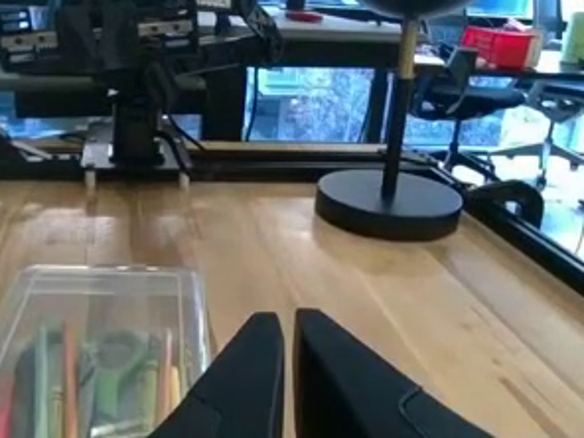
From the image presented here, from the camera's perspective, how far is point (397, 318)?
49.1cm

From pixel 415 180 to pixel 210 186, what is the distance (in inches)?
9.10

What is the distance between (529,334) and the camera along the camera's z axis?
1.609ft

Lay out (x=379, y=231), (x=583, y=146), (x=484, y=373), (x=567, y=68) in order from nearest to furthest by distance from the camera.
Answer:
(x=484, y=373), (x=379, y=231), (x=567, y=68), (x=583, y=146)

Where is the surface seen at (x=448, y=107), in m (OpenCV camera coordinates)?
(0.767, -0.553, 3.287)

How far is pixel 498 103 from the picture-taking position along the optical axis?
346.0cm

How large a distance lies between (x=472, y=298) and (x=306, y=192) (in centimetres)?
26.1

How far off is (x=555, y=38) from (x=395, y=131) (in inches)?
114.41

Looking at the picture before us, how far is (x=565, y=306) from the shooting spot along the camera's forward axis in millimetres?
540

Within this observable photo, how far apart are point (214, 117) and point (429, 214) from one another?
545mm

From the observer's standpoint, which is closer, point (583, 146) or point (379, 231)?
point (379, 231)

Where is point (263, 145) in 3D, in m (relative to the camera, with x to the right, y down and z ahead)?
(-0.041, -0.100, 0.873)

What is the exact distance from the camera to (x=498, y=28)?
2.643 meters

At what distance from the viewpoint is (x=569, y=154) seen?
155.99 inches

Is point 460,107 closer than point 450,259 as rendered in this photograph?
No

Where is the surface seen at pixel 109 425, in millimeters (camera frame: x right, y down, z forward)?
(-99, 112, 337)

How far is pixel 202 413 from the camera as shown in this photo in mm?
68

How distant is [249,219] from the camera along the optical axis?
64.1 cm

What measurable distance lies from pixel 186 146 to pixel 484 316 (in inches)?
17.01

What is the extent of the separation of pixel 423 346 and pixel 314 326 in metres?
0.379

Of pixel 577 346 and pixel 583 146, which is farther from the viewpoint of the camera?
pixel 583 146

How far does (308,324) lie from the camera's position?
0.098 meters

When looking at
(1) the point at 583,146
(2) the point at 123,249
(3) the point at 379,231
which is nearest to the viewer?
(2) the point at 123,249
